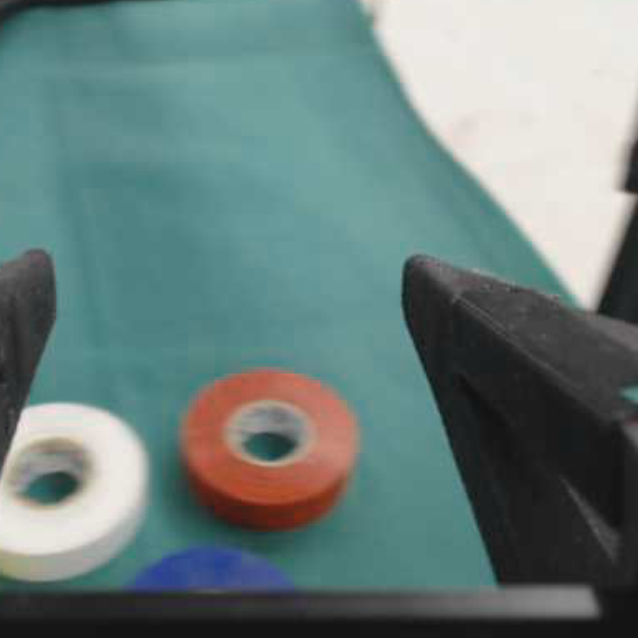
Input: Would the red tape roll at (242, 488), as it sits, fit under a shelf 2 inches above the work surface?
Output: Yes
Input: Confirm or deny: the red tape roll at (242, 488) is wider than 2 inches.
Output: Yes
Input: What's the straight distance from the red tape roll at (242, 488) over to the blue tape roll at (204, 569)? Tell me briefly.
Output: Looks like 1.6 inches.
